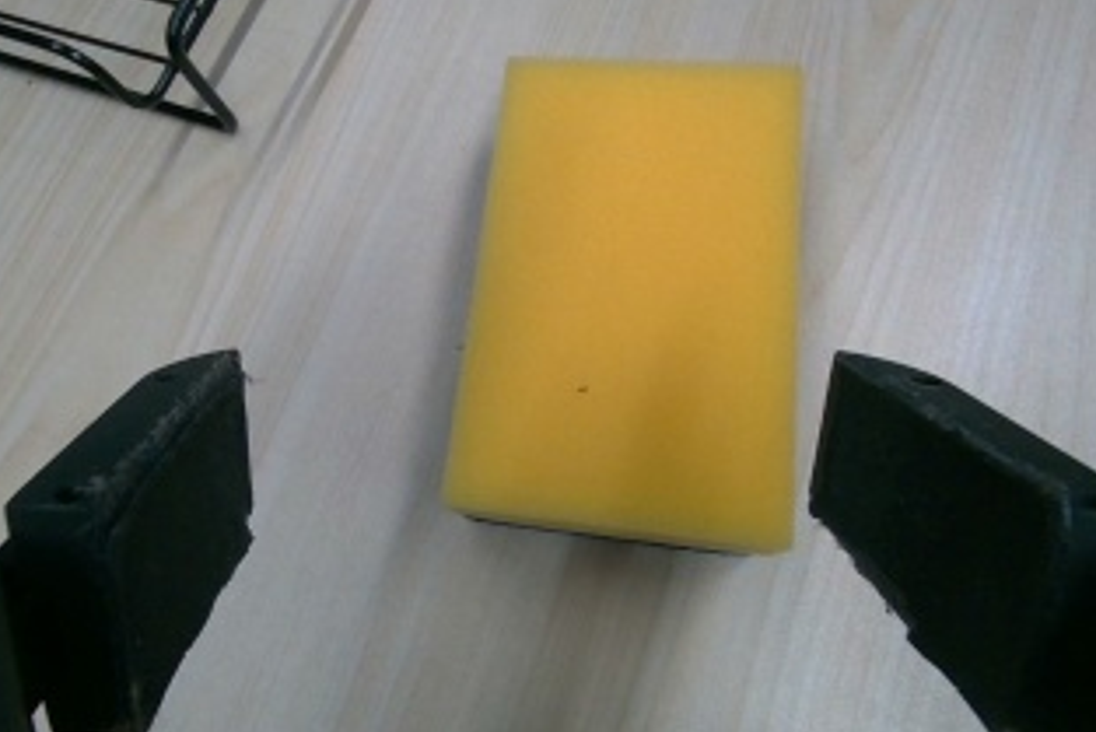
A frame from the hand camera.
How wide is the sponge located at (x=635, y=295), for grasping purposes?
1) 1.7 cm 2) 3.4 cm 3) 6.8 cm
3) 6.8 cm
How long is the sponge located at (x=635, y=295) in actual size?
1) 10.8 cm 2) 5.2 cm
1) 10.8 cm
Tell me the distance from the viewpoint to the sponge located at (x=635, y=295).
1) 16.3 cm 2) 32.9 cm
1) 16.3 cm
